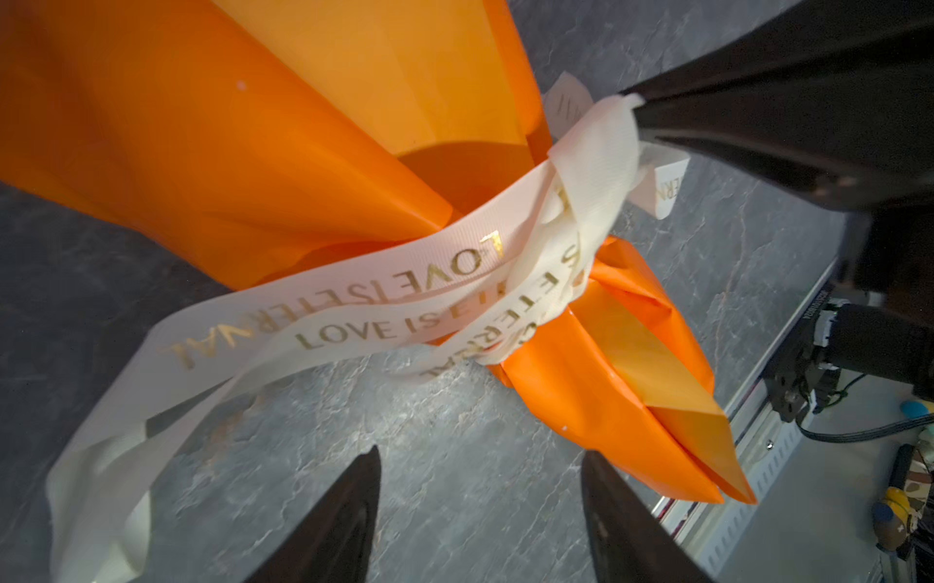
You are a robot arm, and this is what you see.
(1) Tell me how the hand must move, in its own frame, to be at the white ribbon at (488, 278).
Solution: 0.006 m right / 0.044 m up / 0.031 m forward
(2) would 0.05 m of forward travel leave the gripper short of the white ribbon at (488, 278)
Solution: no
